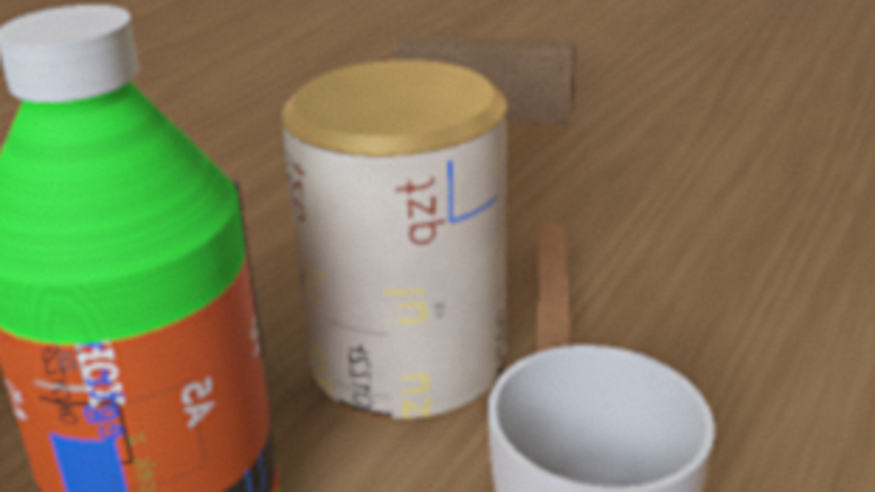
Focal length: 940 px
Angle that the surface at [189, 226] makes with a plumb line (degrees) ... 33 deg
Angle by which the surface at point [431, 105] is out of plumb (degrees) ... 90 deg
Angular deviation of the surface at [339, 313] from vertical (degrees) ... 0 deg
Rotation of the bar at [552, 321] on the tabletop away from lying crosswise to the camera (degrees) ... 84 deg
